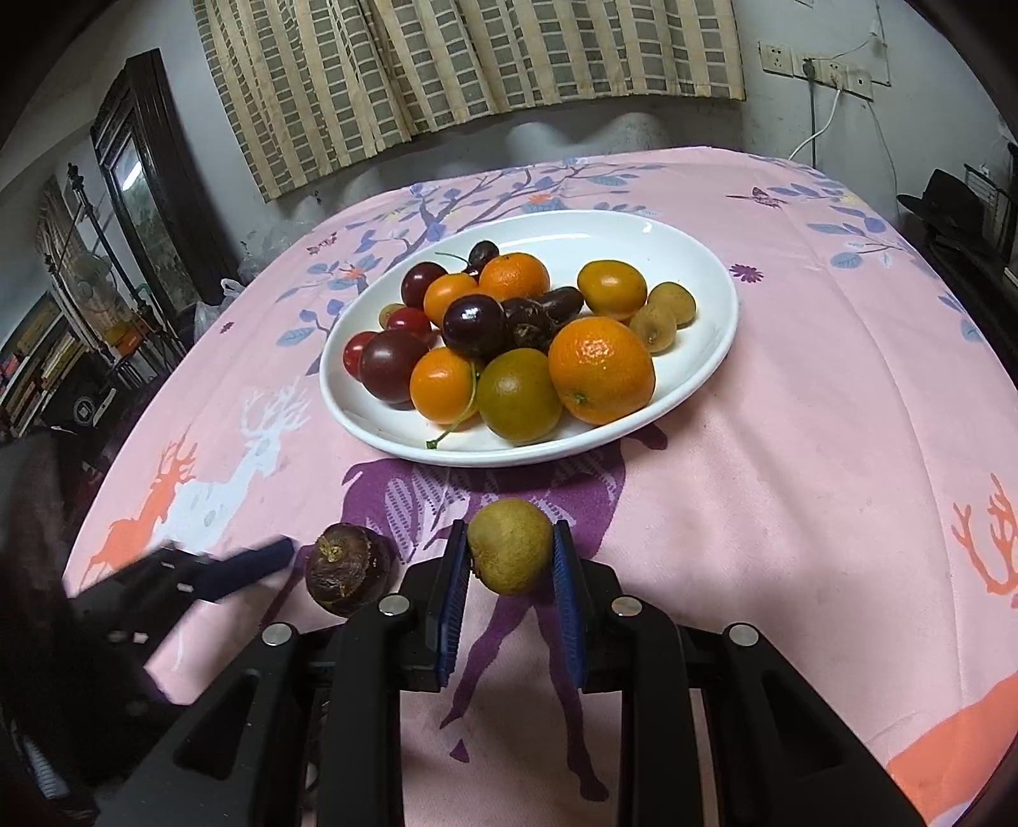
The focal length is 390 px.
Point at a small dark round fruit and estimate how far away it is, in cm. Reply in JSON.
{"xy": [390, 357], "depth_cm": 19.4}
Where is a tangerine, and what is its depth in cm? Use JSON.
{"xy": [599, 366], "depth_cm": 13.5}
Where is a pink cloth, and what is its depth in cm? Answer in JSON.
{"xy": [814, 498], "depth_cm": 12.6}
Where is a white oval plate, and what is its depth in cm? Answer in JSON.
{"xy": [567, 239], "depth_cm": 28.9}
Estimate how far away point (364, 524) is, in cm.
17.8
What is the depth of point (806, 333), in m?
0.182
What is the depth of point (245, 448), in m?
0.249
